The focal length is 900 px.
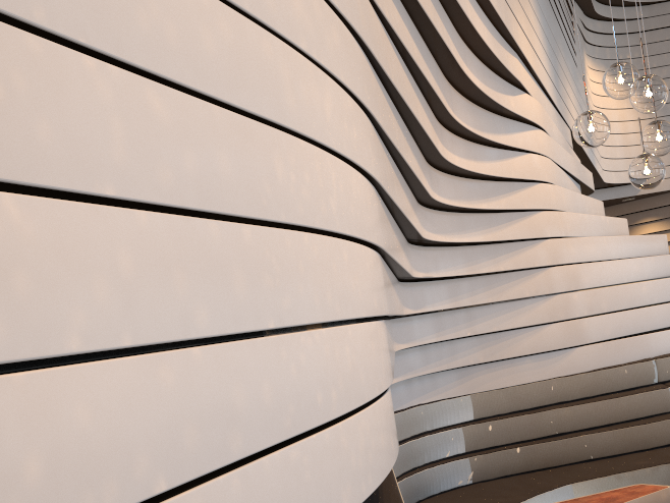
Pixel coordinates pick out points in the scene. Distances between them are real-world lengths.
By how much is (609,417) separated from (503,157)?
1.80 m

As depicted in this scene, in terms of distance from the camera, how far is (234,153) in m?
1.43

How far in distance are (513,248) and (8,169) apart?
485 cm

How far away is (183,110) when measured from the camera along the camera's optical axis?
4.25 ft

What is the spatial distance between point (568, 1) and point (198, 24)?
1039 cm

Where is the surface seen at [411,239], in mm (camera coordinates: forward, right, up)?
(4483, 383, 55)

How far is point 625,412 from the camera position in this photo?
223 inches

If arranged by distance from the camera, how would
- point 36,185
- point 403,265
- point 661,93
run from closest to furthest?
1. point 36,185
2. point 403,265
3. point 661,93

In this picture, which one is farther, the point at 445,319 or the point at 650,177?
the point at 445,319

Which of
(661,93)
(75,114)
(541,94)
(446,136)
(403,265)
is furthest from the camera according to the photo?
(541,94)

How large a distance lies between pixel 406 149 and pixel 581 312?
117 inches

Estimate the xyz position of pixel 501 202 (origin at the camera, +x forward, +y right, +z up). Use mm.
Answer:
(5397, 995, 290)

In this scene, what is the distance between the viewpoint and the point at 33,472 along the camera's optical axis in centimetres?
86

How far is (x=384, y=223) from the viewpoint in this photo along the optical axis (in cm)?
265

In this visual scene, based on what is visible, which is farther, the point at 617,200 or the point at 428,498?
the point at 617,200

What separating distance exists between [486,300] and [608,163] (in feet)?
26.7

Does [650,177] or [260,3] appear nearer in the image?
[260,3]

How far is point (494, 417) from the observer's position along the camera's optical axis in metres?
5.48

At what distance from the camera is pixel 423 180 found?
12.9ft

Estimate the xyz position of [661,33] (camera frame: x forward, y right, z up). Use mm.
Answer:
(13349, 4750, 3155)

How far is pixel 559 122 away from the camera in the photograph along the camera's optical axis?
23.9 ft

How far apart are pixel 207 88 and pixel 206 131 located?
0.07 meters

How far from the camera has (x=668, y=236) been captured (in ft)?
45.5
